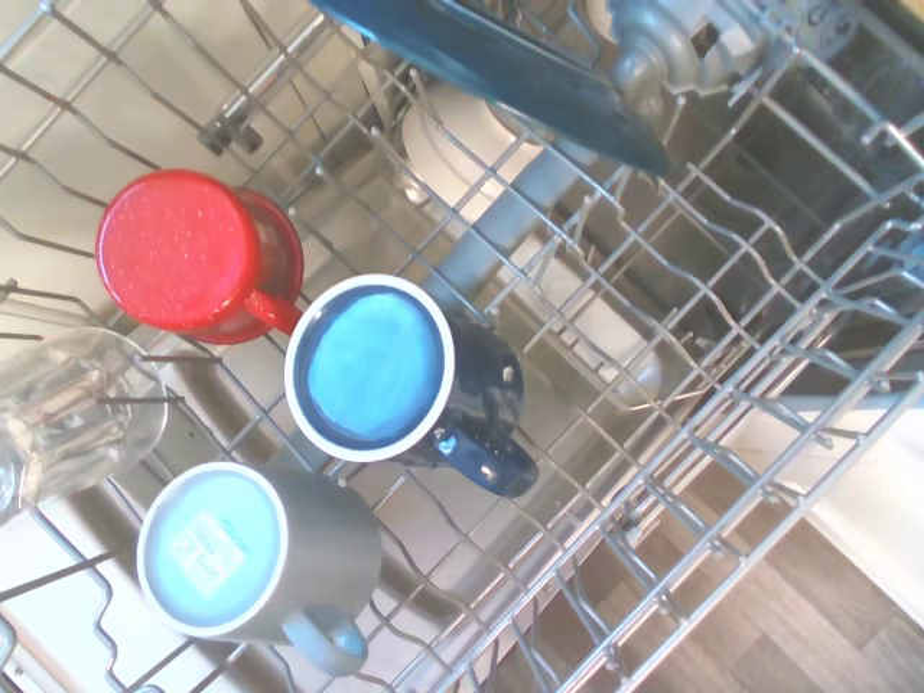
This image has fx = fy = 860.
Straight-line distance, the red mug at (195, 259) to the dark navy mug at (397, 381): 11.8 cm.
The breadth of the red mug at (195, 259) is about 10.2 cm.
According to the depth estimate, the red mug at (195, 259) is 41.1 cm from the camera.
